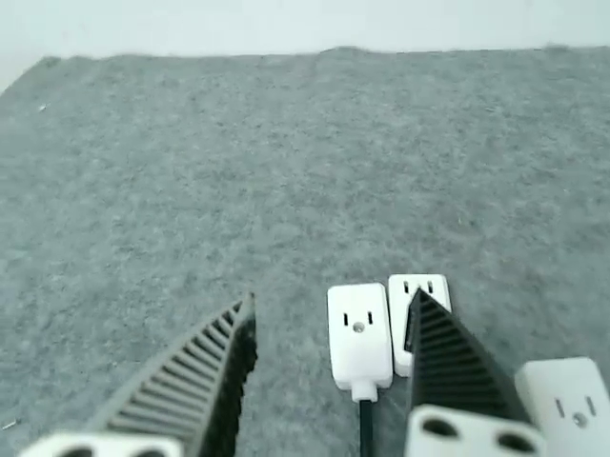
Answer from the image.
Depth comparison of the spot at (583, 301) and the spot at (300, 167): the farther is the spot at (300, 167).
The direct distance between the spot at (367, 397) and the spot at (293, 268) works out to 9.0 cm.
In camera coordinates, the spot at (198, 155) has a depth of 33.7 cm.
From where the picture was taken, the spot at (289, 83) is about 39.3 cm away.
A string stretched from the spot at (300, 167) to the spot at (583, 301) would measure 19.4 cm.
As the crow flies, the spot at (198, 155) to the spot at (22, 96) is 22.8 cm.
